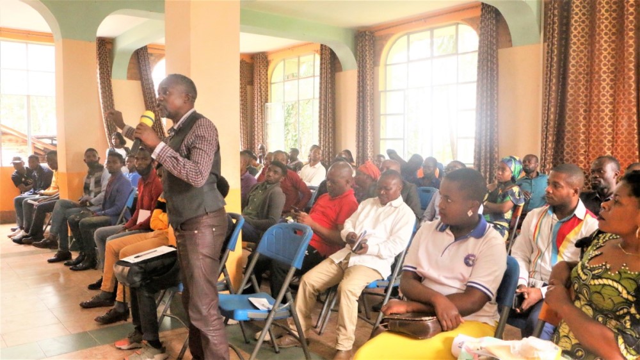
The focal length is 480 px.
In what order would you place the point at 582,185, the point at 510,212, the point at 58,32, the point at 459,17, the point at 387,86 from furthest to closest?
the point at 387,86
the point at 459,17
the point at 58,32
the point at 510,212
the point at 582,185

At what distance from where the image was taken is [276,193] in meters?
4.33

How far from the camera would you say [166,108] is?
2.48 metres

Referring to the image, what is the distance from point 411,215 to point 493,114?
15.3 feet

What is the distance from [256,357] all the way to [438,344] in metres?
1.56

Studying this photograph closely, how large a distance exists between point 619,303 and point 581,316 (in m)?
0.12

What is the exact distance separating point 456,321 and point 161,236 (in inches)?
104

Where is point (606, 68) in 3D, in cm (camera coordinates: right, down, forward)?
(354, -138, 598)

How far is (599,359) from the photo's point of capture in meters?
1.59

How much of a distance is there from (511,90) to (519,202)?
3478mm

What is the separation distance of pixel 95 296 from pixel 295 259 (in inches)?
85.8

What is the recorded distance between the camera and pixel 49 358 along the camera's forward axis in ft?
10.1

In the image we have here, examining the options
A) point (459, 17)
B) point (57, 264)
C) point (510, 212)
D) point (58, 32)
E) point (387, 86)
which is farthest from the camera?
point (387, 86)

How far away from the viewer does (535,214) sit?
2.74m

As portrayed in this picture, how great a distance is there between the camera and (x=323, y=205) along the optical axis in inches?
150

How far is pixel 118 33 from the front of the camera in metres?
10.0

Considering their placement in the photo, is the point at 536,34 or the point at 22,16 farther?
the point at 22,16

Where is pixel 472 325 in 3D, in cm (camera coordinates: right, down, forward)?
(61, 58, 194)

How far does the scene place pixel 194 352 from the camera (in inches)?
108

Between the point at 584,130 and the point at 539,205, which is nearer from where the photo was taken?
the point at 539,205

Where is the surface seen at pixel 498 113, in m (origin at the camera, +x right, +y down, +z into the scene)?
(2.71, -1.02, 7.35)

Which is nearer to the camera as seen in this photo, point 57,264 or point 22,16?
point 57,264

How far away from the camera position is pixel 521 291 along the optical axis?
2152 mm
